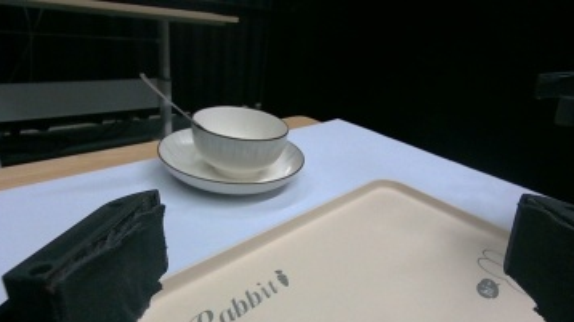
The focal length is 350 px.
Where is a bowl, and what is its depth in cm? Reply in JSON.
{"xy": [228, 151], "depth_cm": 37.6}
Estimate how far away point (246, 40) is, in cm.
254.7
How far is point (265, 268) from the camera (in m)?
0.299
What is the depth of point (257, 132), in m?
0.457
